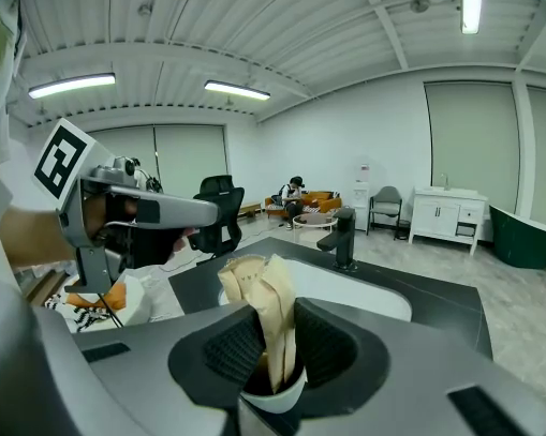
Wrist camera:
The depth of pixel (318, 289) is 0.4m.
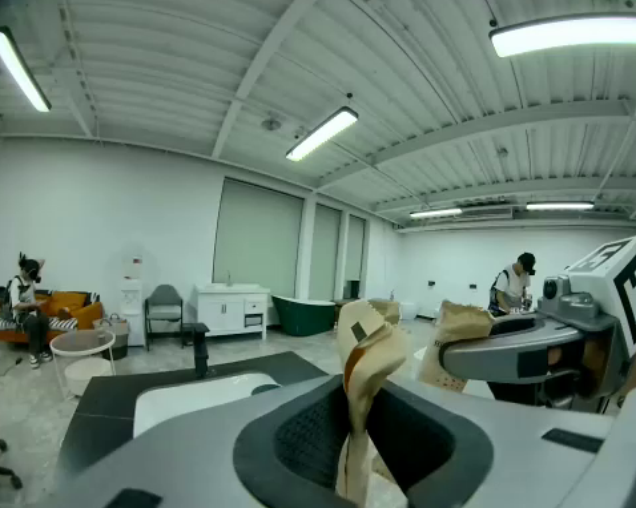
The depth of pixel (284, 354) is 0.9m.
